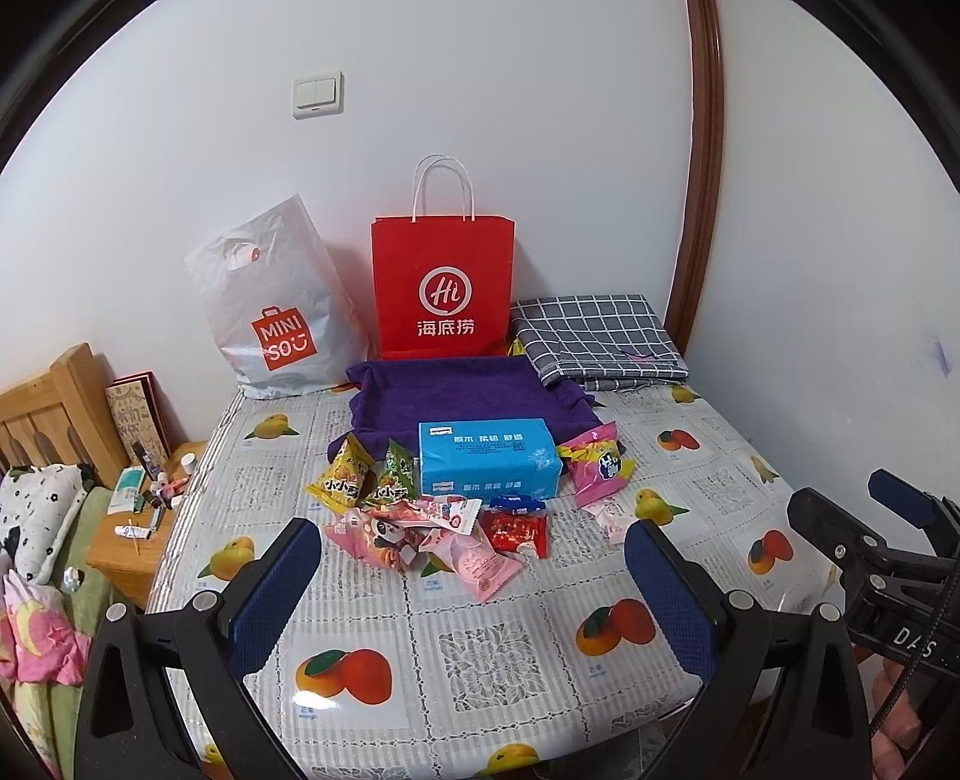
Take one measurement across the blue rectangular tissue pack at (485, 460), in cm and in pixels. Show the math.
Real size ≈ 15.2 cm
Edge pixels: (419, 463), (560, 458)
Size in the image = √((560 − 419)² + (463 − 458)²) = 141 px
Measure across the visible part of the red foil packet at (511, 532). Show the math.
Real size ≈ 6.7 cm
Edge pixels: (482, 529), (547, 537)
Size in the image = √((547 − 482)² + (537 − 529)²) = 65 px
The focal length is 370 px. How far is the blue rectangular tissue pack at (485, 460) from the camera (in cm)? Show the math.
Depth = focal length × real size ÷ size in the image = 370 × 15.2 ÷ 141 = 39.9 cm
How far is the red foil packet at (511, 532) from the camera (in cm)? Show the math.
Depth = focal length × real size ÷ size in the image = 370 × 6.7 ÷ 65 = 38.1 cm
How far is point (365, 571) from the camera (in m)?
0.325
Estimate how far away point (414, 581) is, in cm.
31.9
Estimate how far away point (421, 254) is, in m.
0.523
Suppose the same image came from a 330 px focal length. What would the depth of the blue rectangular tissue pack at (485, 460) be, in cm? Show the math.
Depth = focal length × real size ÷ size in the image = 330 × 15.2 ÷ 141 = 35.6 cm
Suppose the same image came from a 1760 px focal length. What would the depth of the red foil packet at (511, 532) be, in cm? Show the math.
Depth = focal length × real size ÷ size in the image = 1760 × 6.7 ÷ 65 = 181.4 cm
